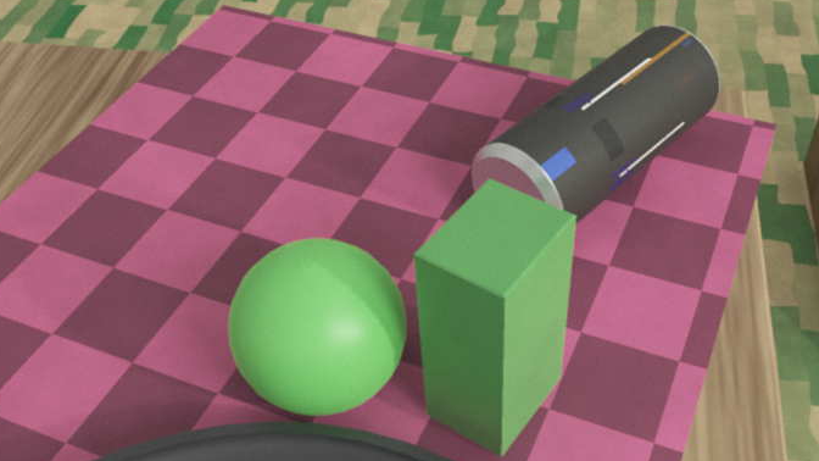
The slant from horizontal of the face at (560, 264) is 90 degrees.
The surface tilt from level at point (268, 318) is 39 degrees.
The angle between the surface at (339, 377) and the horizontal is 77 degrees.
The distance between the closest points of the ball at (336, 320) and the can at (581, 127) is 74 mm.
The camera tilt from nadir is 46 degrees.
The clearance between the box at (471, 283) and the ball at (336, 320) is 11 mm.
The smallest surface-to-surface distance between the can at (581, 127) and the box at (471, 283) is 51 mm.
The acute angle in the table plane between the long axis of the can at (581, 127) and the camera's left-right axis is 45 degrees.
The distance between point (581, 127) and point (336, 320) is 150 mm.
